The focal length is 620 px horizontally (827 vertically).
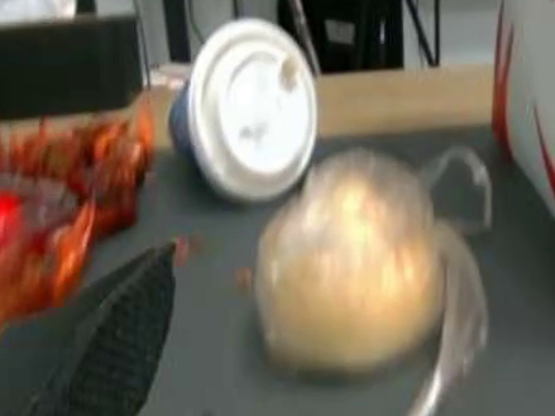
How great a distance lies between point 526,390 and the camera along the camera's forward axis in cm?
23.0

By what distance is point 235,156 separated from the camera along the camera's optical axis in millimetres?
415

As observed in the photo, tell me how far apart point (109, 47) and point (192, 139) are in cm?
33.5

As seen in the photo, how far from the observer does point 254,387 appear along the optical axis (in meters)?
0.260

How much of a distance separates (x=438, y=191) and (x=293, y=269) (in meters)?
0.194

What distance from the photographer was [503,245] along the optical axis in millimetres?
332

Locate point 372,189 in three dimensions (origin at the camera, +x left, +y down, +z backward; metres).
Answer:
(-0.041, -0.006, -0.263)

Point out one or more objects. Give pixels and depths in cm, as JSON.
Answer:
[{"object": "ball", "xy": [349, 276], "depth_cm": 24.5}]

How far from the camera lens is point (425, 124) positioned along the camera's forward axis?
1.819 feet

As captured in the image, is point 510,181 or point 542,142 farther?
point 510,181

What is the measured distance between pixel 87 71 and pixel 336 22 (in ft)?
6.905

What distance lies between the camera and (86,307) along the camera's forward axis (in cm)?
10.2

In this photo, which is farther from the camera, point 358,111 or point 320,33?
point 320,33

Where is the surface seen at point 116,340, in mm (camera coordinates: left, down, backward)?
(25, 16, -102)

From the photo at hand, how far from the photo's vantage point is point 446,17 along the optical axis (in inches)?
104.39

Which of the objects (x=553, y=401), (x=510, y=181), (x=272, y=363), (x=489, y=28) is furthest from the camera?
(x=489, y=28)

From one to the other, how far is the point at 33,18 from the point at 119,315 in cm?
70.5

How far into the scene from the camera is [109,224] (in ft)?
1.346
